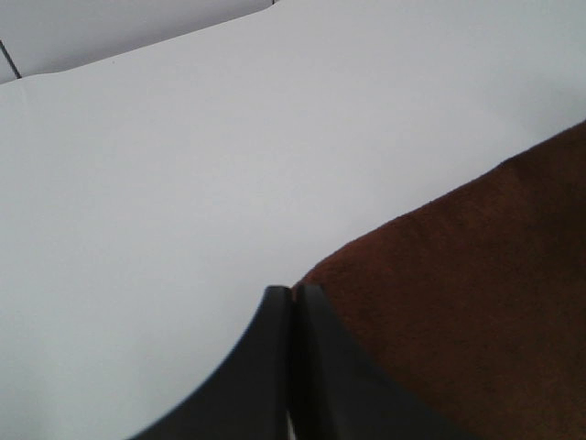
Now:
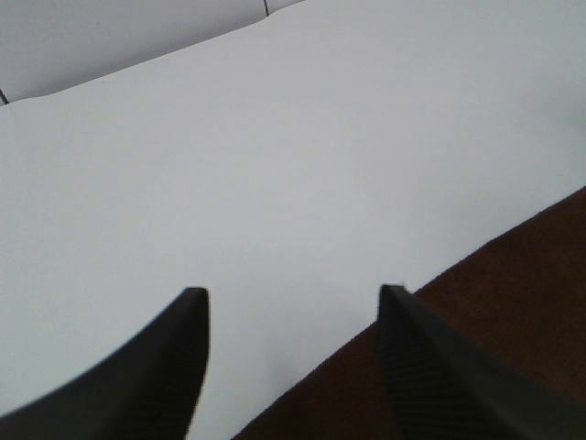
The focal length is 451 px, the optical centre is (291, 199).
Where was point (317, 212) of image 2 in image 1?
[310, 202]
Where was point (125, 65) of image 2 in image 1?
[133, 46]
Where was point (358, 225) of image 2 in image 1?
[345, 217]
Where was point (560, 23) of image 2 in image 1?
[545, 35]
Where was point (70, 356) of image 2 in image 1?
[90, 317]
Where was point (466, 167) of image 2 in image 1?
[444, 169]
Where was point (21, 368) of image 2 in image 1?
[47, 326]
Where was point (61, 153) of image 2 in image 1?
[74, 131]
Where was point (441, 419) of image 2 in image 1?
on the gripper
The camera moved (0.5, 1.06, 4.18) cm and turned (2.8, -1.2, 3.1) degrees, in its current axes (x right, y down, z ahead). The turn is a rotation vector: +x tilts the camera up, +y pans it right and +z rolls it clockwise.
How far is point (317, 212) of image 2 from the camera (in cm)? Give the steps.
In image 1: (310, 202)
Lens distortion: small
Corrected for the turn = (310, 202) rotated by (-2.8, 1.2, -3.1) degrees = (320, 223)
Parallax in y = 223 − 212 = 11 px
Pixels from centre = 223 − 199 = 24 px
Depth = (focal length × move down − pixels from centre × move ahead) / parallax = (451 × 1.06 − 24 × 4.18) / 11 = (478.06 − 100.32) / 11 = 377.74 / 11 = 34.3 cm
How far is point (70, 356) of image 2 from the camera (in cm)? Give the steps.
In image 1: (90, 317)
Lens distortion: small
Corrected for the turn = (90, 317) rotated by (-2.8, 1.2, -3.1) degrees = (106, 350)
Parallax in x = 106 − 70 = 36 px
Pixels from centre = 106 − 291 = -185 px
Depth = (focal length × move right − pixels from centre × move ahead) / parallax = (451 × 0.5 − (-185) × 4.18) / 36 = (225.5 − (-773.3)) / 36 = 998.8 / 36 = 27.7 cm
